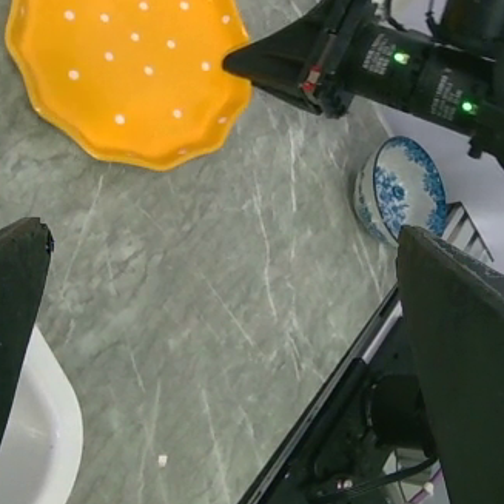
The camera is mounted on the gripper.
the plate at (x=130, y=42) separation from fingertips	352mm
